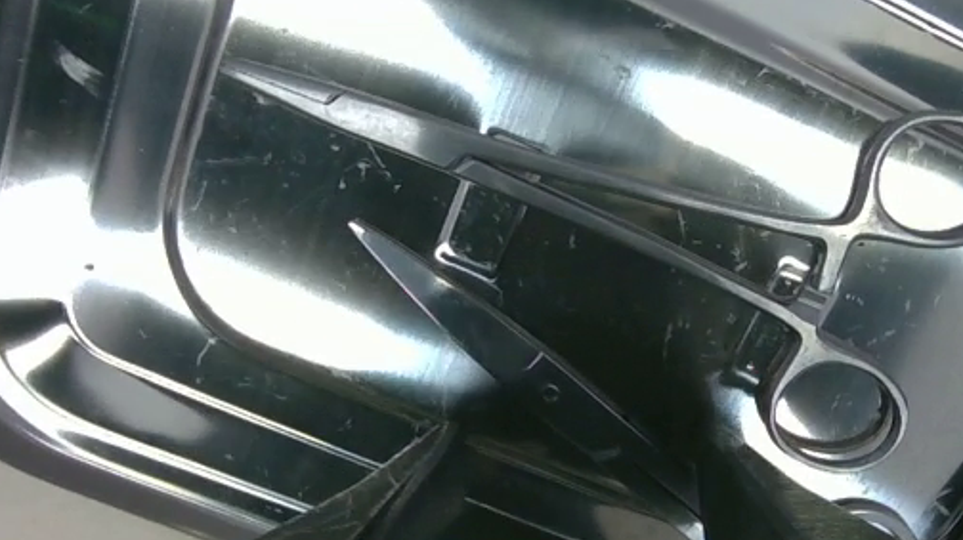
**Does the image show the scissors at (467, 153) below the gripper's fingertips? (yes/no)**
No

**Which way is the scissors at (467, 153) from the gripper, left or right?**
Left

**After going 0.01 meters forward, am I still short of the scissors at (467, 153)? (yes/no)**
Yes

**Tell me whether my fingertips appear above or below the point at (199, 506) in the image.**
Above

